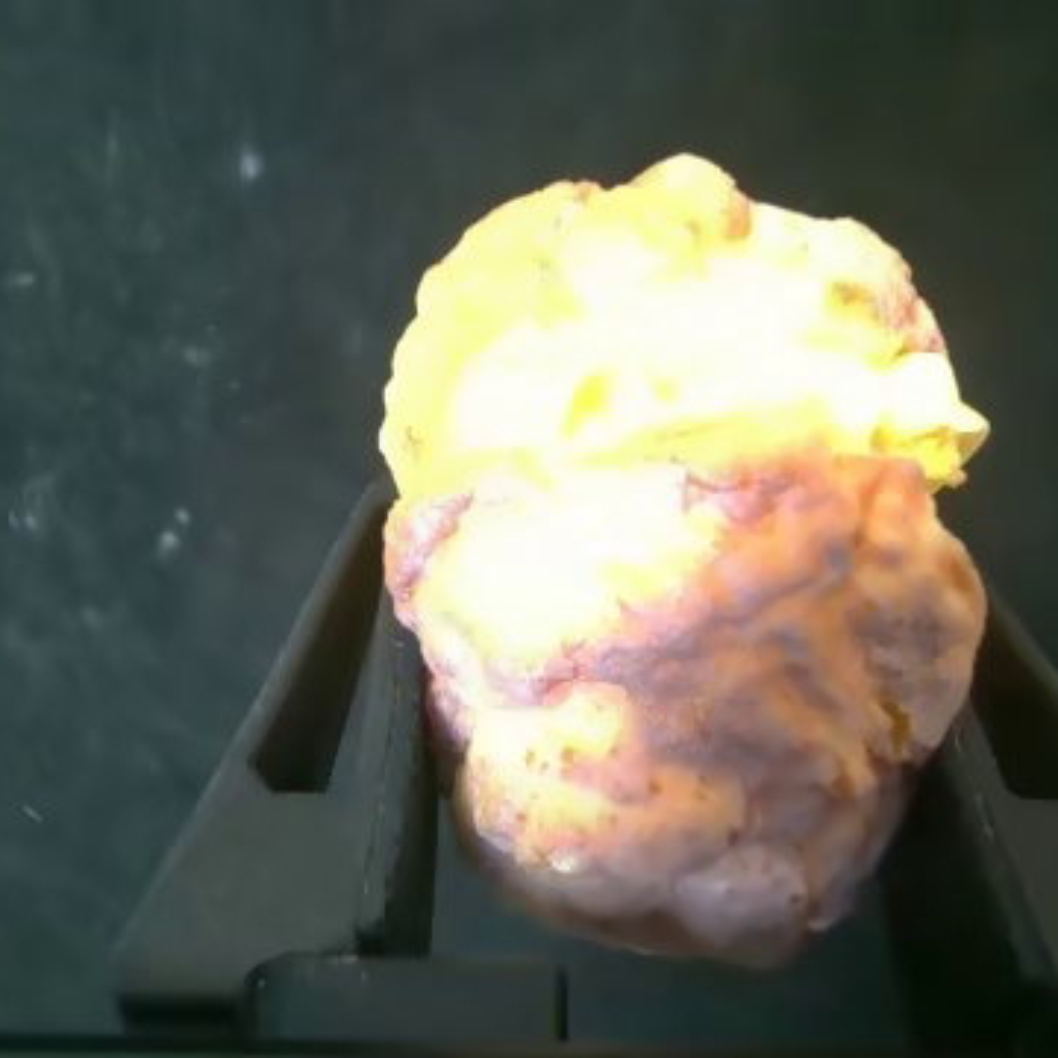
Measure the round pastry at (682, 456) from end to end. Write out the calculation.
Physical size ≈ 7.2 cm
Endpoints: (675, 952), (687, 156)
Size in the image = √((687 - 675)² + (952 - 156)²) = 796 px
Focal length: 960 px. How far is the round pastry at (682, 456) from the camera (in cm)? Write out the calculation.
Depth = focal length · physical size / size in the image = 960 · 7.2 / 796 = 8.7 cm
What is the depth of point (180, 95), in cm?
17.3
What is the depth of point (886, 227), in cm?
17.5
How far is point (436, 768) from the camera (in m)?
0.088
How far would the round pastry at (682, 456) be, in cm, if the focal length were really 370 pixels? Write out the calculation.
Depth = focal length · physical size / size in the image = 370 · 7.2 / 796 = 3.3 cm
